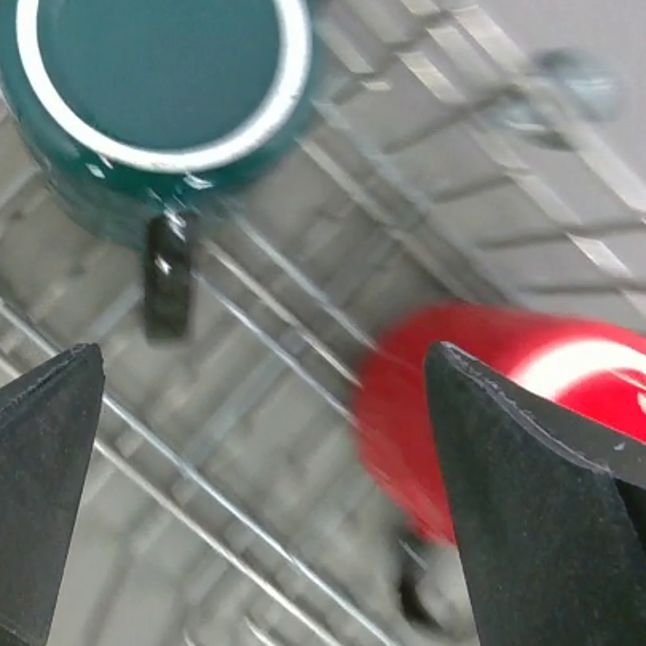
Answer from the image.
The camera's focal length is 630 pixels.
[request] If you rotated this photo by 180 degrees, would the red mug at 597,369 be the higher of the two, compared with the green mug at 155,39?
[reply] yes
[request] Which direction, right or left as seen in the image, should the red mug at 597,369 be nudged to get it closer to the green mug at 155,39?
[reply] left
[request] If a robot asked for the rightmost of the red mug at 597,369 and the green mug at 155,39 picked the red mug at 597,369, did it make a mistake?
[reply] no
